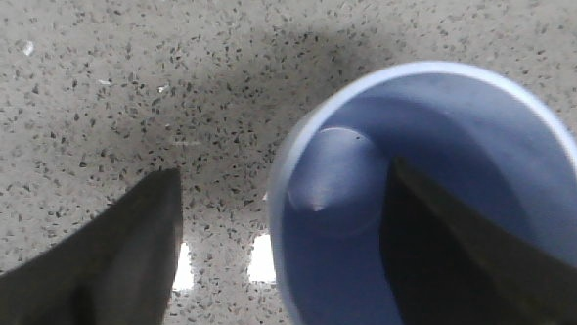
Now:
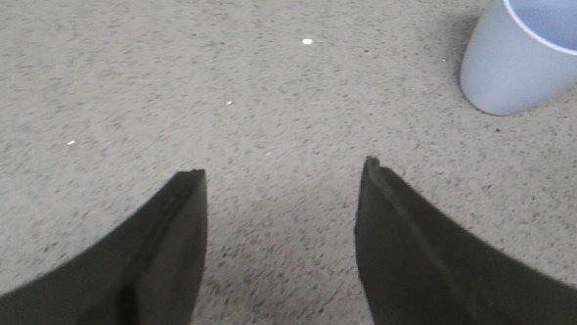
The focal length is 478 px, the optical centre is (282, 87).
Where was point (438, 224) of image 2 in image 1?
on the gripper
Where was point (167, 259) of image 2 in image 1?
on the gripper
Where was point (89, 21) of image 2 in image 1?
out of view
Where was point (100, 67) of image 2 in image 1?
out of view
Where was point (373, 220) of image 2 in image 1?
on the gripper
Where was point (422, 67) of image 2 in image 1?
out of view
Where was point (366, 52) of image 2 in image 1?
out of view
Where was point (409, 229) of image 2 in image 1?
on the gripper
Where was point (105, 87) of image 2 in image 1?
out of view
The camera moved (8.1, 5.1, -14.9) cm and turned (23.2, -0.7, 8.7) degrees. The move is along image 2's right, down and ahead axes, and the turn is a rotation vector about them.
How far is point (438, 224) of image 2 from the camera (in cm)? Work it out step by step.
Match in image 1: it moves with the camera, so can't triangulate
Depth ≈ 8.7 cm
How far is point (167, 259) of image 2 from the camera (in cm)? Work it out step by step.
Match in image 1: it moves with the camera, so can't triangulate
Depth ≈ 8.6 cm
